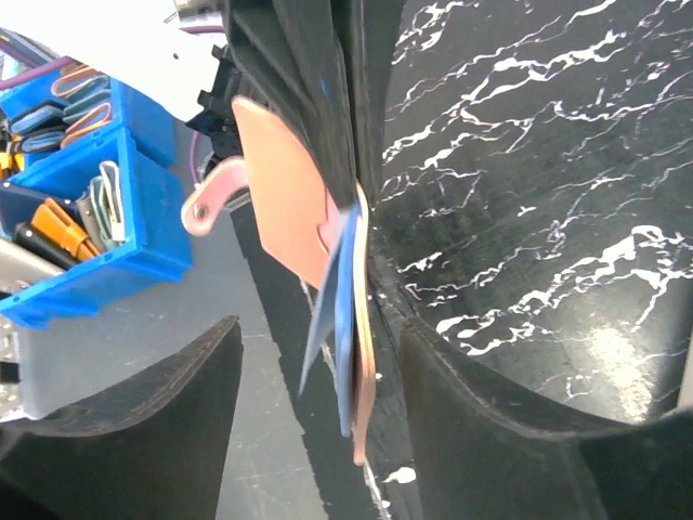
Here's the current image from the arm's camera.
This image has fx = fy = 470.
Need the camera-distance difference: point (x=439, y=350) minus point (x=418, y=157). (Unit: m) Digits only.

-0.384

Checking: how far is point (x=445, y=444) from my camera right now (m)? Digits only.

0.094

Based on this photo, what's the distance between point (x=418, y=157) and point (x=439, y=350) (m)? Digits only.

0.408

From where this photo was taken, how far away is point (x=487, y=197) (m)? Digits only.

0.460

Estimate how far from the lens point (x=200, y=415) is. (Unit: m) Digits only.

0.098

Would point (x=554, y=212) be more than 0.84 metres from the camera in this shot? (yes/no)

No

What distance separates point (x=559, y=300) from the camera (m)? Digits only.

0.416

